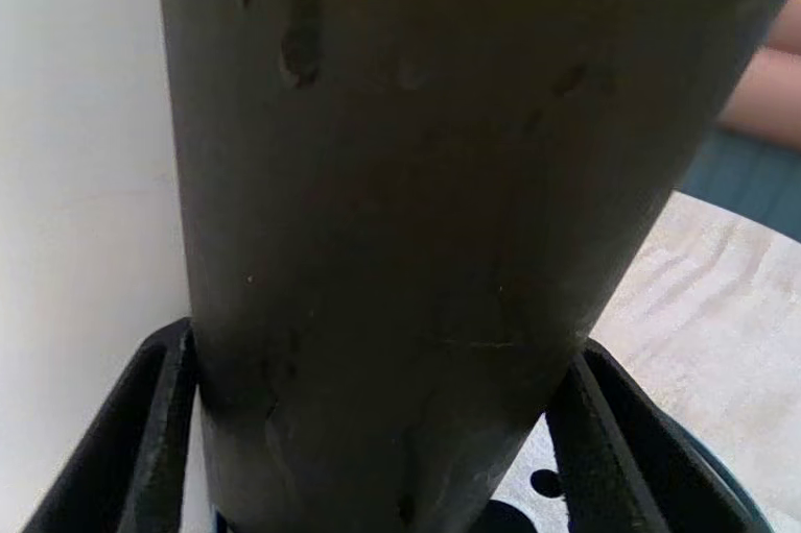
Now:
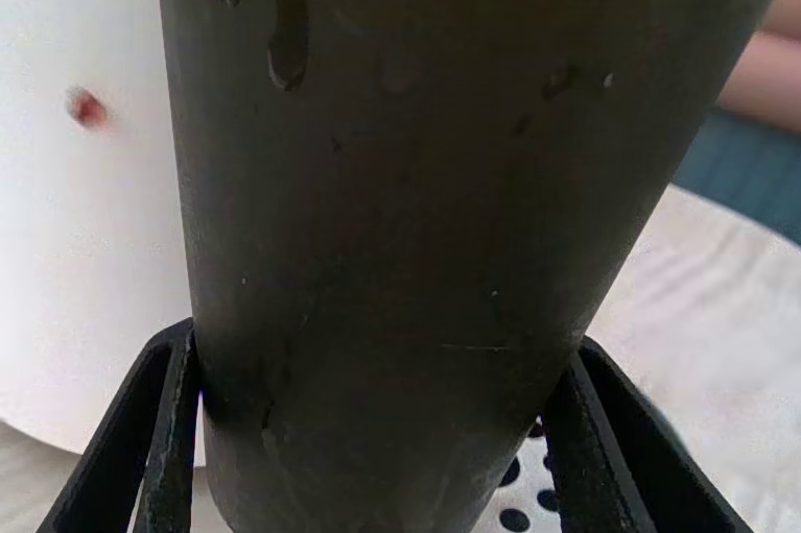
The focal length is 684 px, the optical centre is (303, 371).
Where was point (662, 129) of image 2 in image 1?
on the gripper
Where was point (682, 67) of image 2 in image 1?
on the gripper
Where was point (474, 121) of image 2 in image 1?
on the gripper
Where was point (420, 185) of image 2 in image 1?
on the gripper
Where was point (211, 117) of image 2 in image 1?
on the gripper
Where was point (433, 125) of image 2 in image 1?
on the gripper
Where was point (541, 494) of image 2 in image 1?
out of view
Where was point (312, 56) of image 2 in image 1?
on the gripper
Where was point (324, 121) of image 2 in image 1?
on the gripper
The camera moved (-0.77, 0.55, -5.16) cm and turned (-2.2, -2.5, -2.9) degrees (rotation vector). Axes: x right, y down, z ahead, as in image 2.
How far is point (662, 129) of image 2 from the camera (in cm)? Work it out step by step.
Match in image 1: it moves with the camera, so can't triangulate
Depth: about 7.0 cm
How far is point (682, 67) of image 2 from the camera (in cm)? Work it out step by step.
Match in image 1: it moves with the camera, so can't triangulate
Depth: about 6.5 cm
